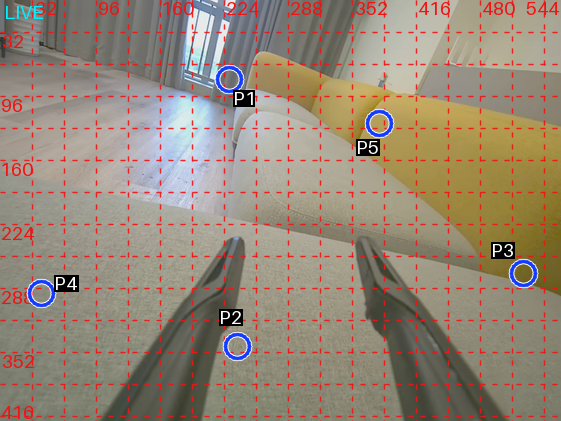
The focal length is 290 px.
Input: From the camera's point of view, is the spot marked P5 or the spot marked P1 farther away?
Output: the spot marked P1
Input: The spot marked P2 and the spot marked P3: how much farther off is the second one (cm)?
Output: 44.4 centimetres
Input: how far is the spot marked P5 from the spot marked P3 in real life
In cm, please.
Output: 98.6 centimetres
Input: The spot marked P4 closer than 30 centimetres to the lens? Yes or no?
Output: yes
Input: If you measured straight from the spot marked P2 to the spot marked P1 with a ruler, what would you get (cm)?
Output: 351.6 centimetres
